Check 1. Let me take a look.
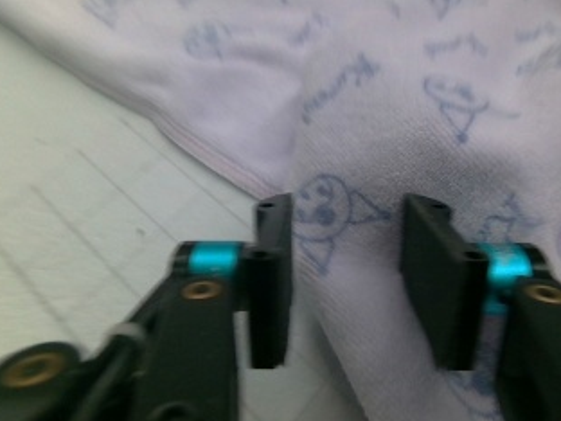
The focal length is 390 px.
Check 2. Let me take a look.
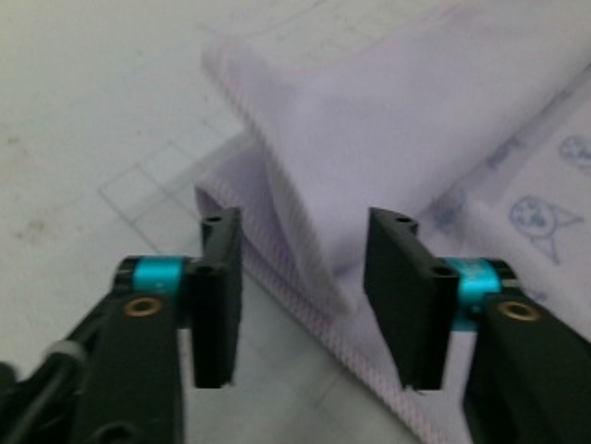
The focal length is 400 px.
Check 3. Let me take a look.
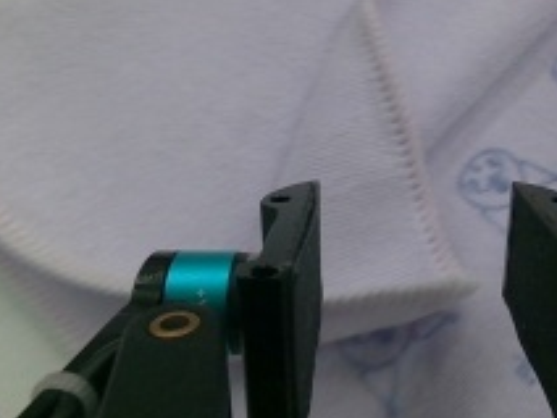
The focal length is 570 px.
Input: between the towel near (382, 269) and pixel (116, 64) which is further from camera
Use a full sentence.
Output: Depth comparison of the towel near (382, 269) and pixel (116, 64): the farther is pixel (116, 64).
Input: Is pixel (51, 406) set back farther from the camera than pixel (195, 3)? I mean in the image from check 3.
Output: No.
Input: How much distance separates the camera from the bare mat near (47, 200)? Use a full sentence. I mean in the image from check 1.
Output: The camera depth at the bare mat near (47, 200) is 142 millimetres.
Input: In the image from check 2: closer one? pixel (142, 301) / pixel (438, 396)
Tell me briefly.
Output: Depth-wise, of pixel (142, 301) and pixel (438, 396), the nearer is pixel (142, 301).
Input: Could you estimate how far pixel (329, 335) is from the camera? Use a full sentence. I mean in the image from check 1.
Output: From where the picture was taken, pixel (329, 335) is about 93 millimetres away.
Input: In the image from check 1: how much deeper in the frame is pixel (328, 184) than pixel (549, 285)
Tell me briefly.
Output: Relative to pixel (549, 285), pixel (328, 184) is further back by 33 millimetres.
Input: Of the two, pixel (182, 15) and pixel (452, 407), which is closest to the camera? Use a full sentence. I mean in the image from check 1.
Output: The nearer to the camera, of pixel (182, 15) and pixel (452, 407), is pixel (452, 407).
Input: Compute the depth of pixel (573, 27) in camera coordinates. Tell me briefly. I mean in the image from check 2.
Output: The camera is separated from pixel (573, 27) by 239 millimetres.
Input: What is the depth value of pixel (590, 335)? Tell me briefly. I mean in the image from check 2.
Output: The z-distance from the camera to pixel (590, 335) is 142 millimetres.
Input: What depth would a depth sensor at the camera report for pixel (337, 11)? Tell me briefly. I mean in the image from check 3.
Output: Pixel (337, 11) sits 188 millimetres from the camera.
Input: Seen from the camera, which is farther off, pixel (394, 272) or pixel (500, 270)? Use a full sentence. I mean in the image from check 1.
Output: When pixel (394, 272) and pixel (500, 270) are compared by camera distance, the farther is pixel (394, 272).
